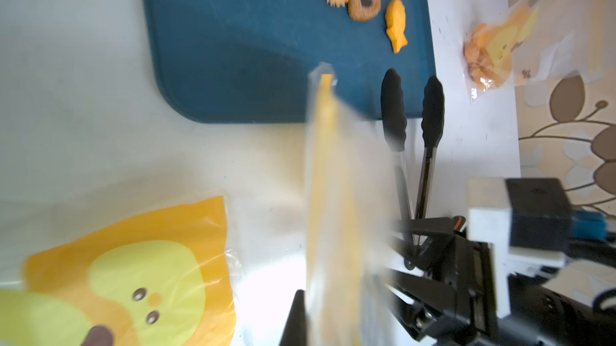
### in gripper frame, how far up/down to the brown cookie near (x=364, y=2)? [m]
up 0.137

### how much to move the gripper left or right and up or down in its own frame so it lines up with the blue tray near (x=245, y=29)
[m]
left 0.061 and up 0.105

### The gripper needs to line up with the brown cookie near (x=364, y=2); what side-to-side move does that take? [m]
right 0.066

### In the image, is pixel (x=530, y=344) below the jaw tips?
yes

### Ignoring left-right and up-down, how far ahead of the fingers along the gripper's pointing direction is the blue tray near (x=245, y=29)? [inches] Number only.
7.2

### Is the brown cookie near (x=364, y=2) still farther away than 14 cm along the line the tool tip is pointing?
yes

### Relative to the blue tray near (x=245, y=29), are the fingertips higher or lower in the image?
lower

